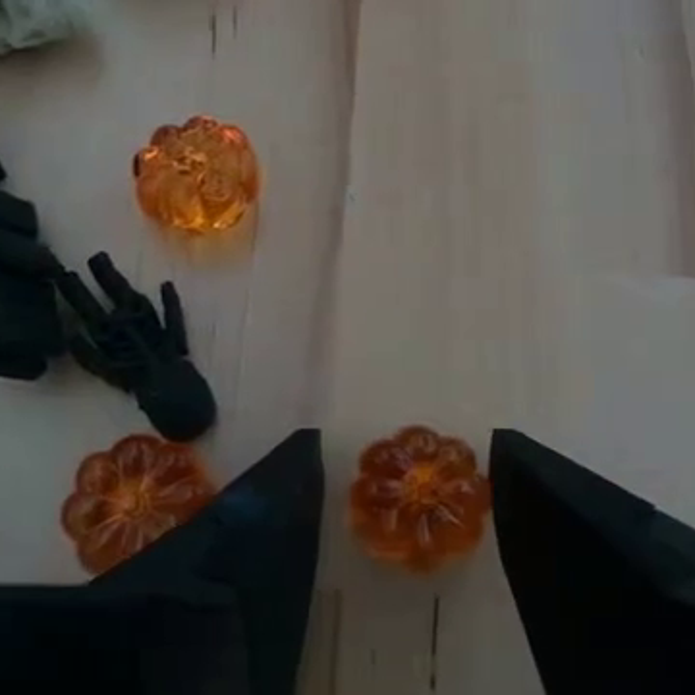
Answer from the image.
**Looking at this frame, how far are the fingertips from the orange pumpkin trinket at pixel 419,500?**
0.3 inches

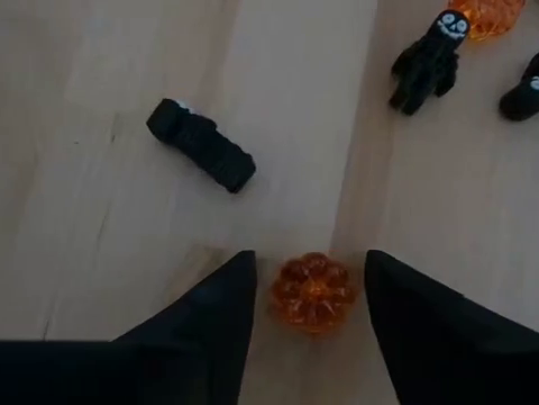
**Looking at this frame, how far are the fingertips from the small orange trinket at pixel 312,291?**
0.3 inches

